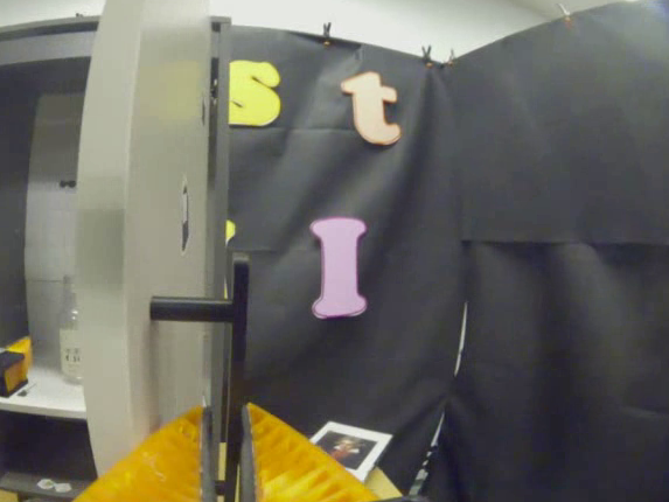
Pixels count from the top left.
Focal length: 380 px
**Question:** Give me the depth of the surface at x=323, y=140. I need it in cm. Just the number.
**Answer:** 115.3

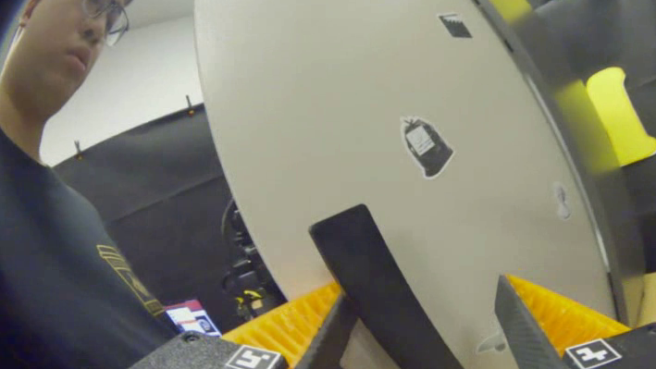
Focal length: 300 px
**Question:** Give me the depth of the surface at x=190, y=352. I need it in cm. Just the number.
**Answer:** 7.5

